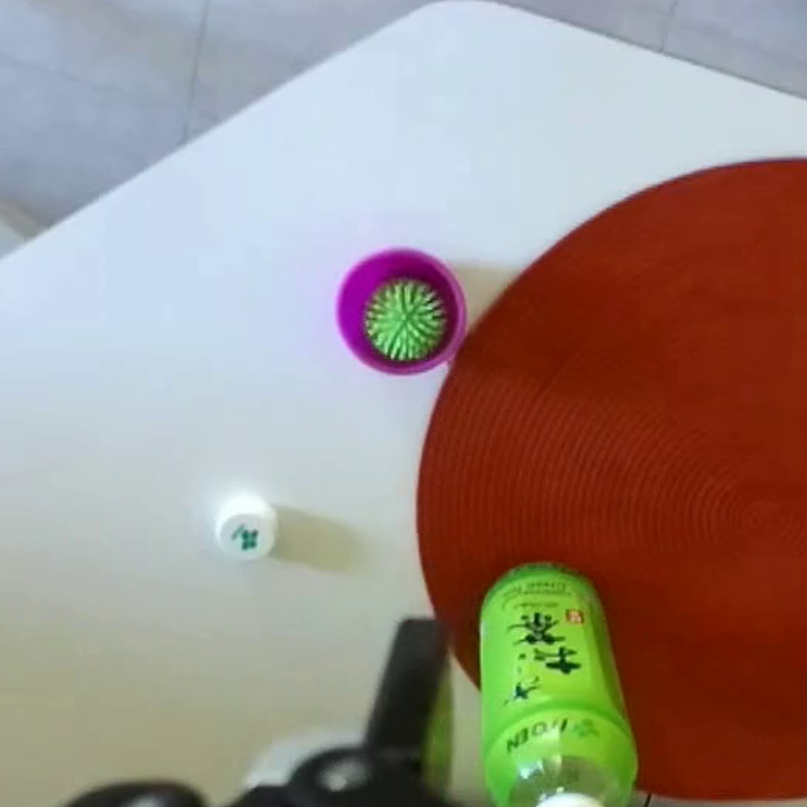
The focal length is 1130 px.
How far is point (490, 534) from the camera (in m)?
0.599
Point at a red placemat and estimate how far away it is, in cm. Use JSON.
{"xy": [793, 439], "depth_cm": 58.2}
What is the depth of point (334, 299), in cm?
55.1
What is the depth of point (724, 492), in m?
0.593
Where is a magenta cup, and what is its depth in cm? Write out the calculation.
Position in the image: (350, 311)
Opposite edges: (336, 311), (466, 311)
Apparent span = 466 − 336 = 130 px
True span ≈ 6.0 cm
Depth = focal length × true span ÷ apparent span = 1130 × 6.0 ÷ 130 = 52.2 cm
